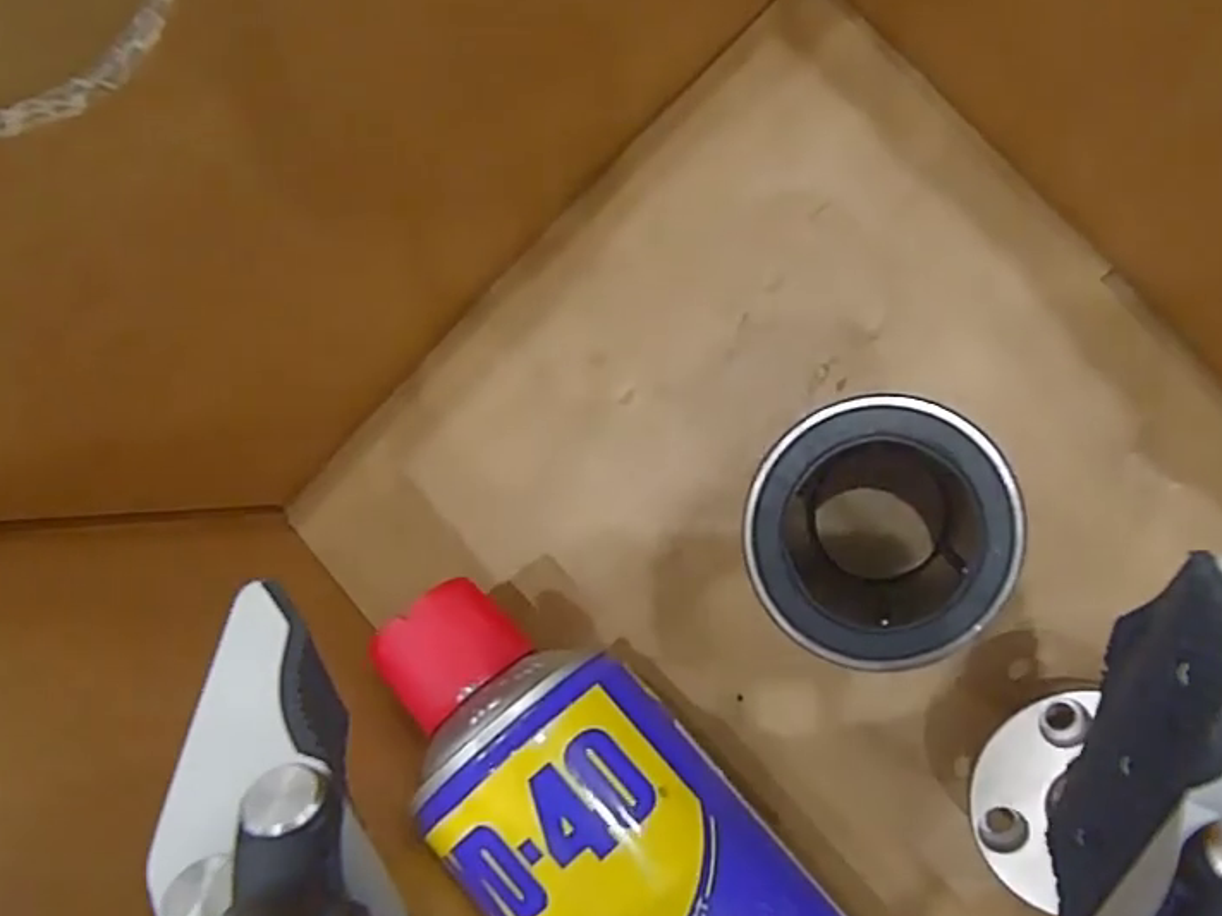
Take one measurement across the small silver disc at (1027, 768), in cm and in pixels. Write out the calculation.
Real size ≈ 4.7 cm
Edge pixels: (1005, 887), (1041, 698)
Size in the image = sqrt((1041 - 1005)^2 + (887 - 698)^2) = 192 px
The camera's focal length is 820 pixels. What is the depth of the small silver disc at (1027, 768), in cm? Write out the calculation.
Distance = focal length * real size / size in the image = 820 * 4.7 / 192 = 20.1 cm
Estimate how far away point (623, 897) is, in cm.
17.5
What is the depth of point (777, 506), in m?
0.157
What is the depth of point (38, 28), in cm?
10.2
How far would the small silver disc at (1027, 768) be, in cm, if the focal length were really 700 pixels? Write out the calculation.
Distance = focal length * real size / size in the image = 700 * 4.7 / 192 = 17.1 cm
